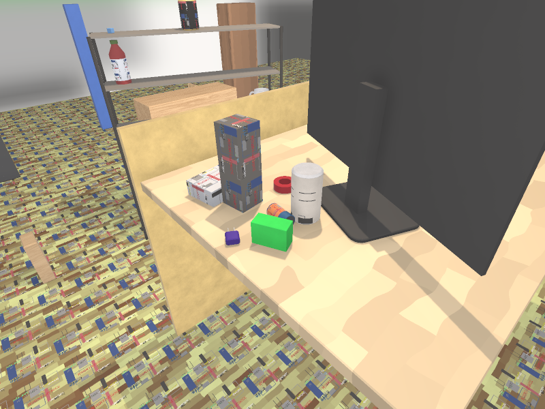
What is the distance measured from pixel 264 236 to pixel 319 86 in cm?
43.1

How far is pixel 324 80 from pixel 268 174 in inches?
11.14

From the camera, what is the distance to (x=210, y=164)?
969 millimetres

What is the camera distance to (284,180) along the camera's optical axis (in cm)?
85.6

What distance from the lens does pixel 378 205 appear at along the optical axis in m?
0.756

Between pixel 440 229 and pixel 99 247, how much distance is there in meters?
1.693

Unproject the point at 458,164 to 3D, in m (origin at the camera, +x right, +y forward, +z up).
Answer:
(0.272, 0.477, 0.058)

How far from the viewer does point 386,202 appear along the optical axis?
76.5cm

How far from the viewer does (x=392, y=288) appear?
1.838 ft

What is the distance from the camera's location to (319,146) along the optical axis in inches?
42.10

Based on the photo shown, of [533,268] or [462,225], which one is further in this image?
[533,268]

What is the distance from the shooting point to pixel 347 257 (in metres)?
0.627

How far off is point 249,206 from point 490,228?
0.474 meters

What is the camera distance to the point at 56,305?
1.414 metres

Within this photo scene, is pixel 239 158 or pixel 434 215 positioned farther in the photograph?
pixel 239 158

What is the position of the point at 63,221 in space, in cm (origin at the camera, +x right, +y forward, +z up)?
(-123.3, 193.2, -9.9)
